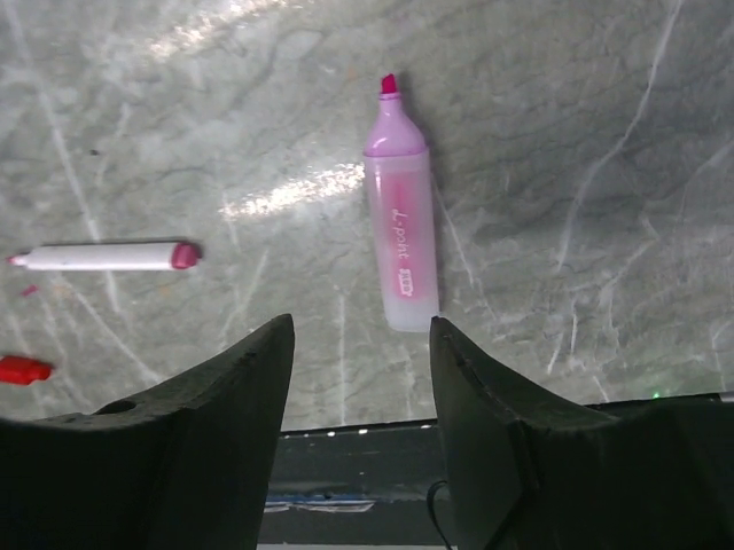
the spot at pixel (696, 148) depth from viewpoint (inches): 5.8
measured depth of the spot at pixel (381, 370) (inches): 9.0
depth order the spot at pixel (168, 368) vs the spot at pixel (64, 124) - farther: spot at pixel (168, 368)
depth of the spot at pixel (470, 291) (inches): 7.6
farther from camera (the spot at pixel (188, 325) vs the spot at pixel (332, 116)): spot at pixel (188, 325)
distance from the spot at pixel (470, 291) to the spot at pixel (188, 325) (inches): 5.9
